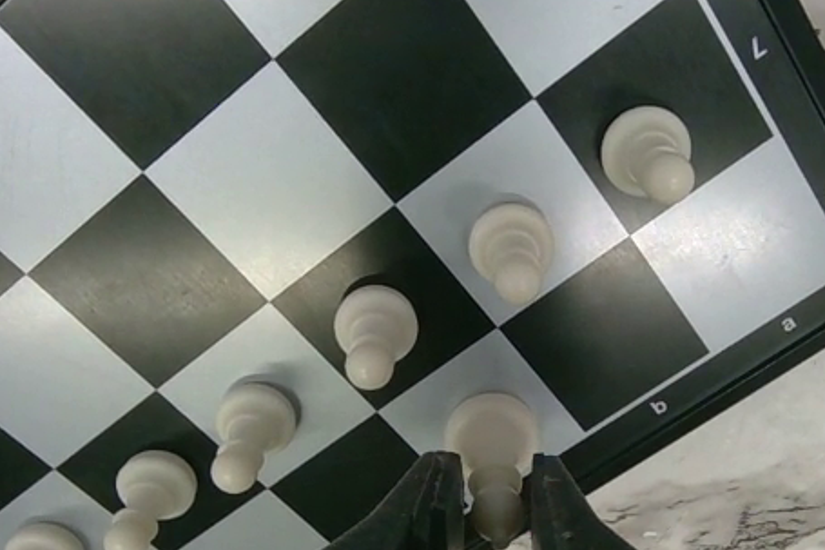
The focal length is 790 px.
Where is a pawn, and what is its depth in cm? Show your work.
Pixel: (158, 483)
Opposite edges: (116, 478), (158, 520)
Size in the image = √((158 - 116)² + (520 - 478)²) = 59 px
Real size ≈ 1.2 cm
Distance = focal length · real size / size in the image = 790 · 1.2 / 59 = 16.1 cm
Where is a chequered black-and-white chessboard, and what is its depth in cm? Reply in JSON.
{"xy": [153, 129], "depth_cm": 13.5}
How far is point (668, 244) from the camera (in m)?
0.15
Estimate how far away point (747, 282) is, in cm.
15.7
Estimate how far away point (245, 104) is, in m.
0.13
